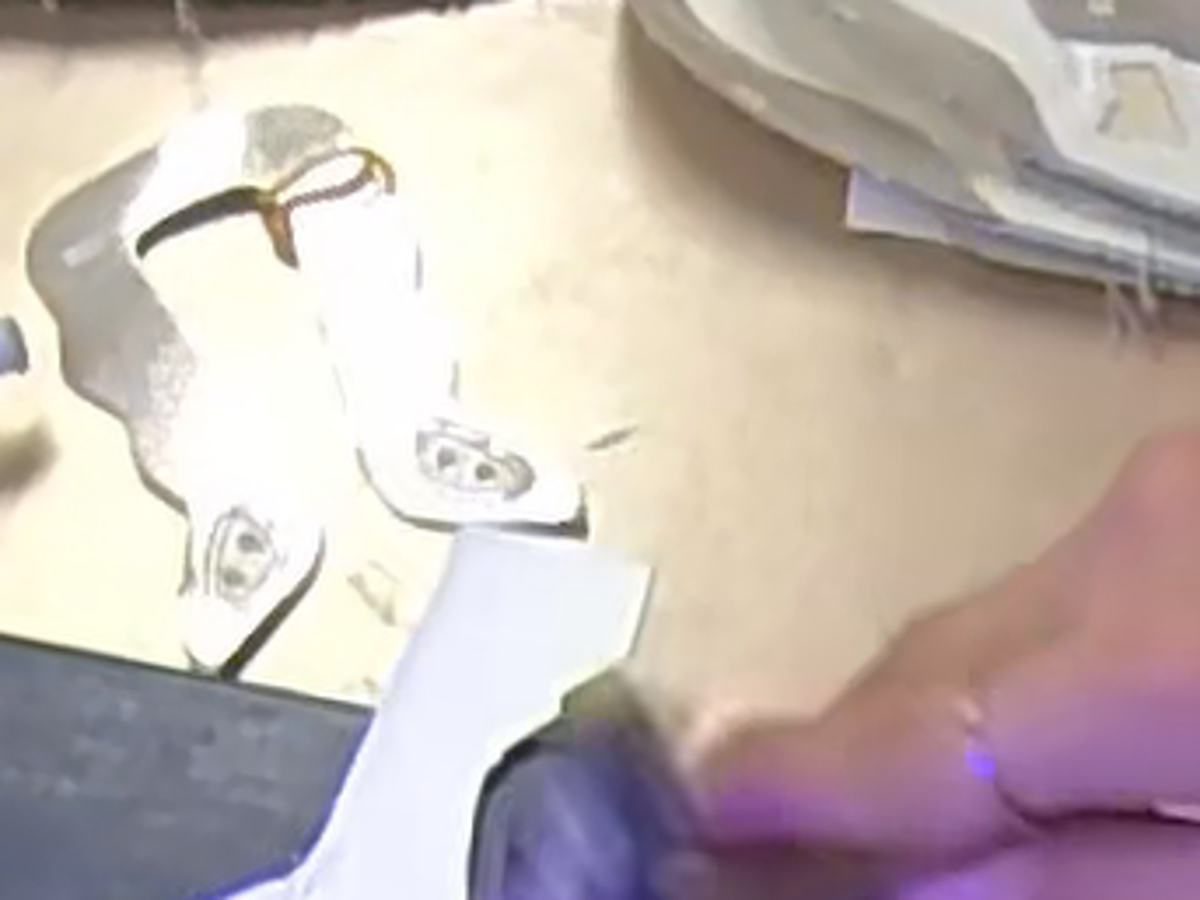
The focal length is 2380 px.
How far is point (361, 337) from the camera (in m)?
0.433
